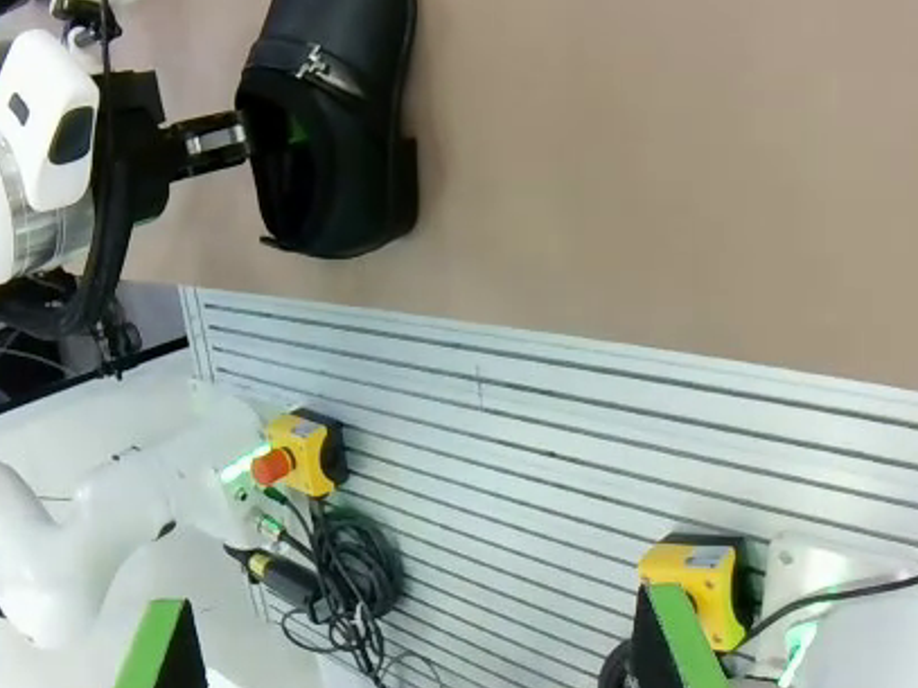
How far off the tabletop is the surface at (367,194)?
2.3 inches.
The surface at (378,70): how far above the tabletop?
1.6 inches.
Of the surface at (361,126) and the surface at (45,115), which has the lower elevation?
The surface at (361,126).
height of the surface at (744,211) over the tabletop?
0.0 inches.
